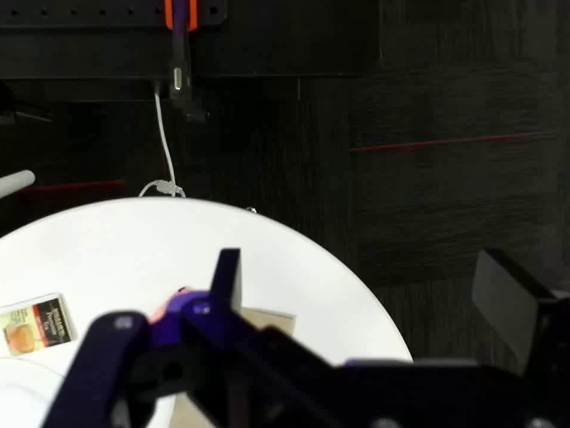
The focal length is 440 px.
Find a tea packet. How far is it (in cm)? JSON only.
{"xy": [37, 324], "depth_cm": 43.6}
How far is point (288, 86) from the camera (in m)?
1.131
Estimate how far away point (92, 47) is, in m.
0.427
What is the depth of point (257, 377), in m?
0.086
